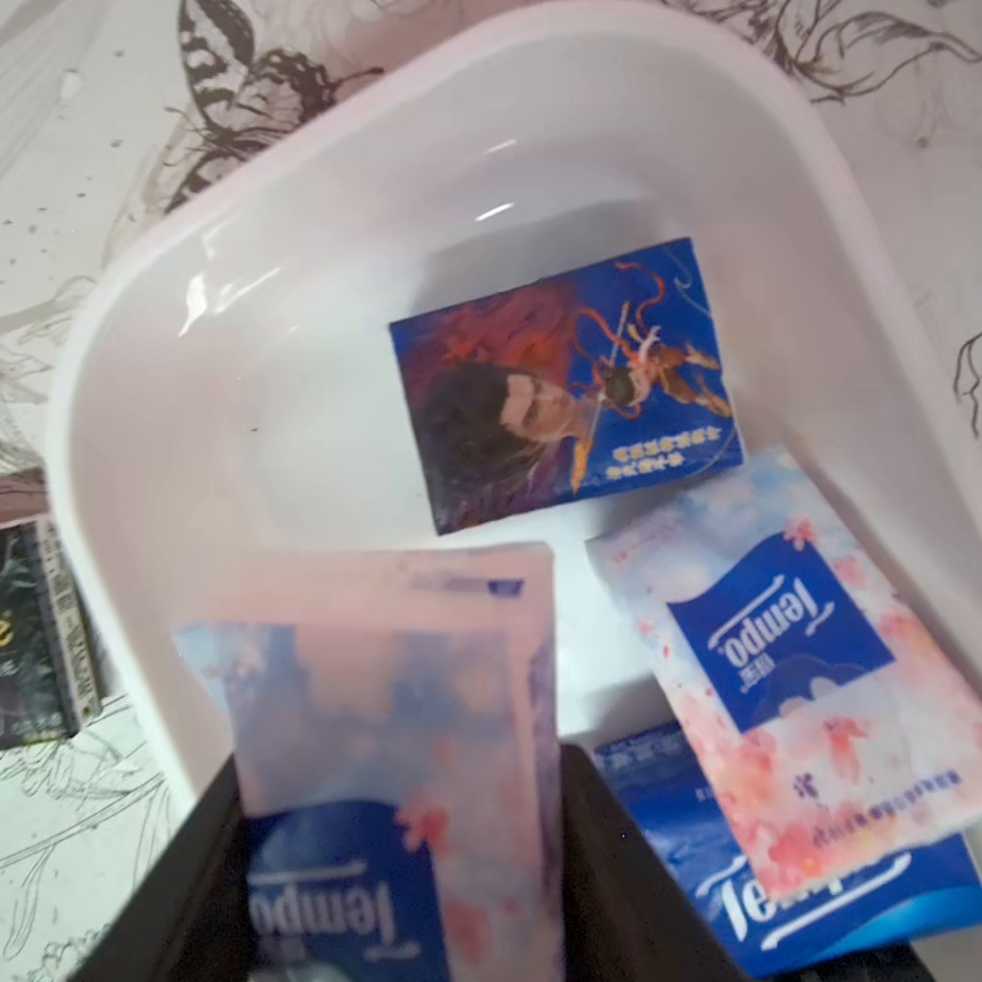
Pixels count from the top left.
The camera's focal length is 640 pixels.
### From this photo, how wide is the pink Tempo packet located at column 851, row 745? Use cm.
Around 5 cm

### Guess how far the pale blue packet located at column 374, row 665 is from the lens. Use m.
Around 0.07 m

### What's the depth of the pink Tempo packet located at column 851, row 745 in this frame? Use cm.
Around 12 cm

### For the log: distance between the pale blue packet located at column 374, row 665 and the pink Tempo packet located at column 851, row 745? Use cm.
Around 11 cm

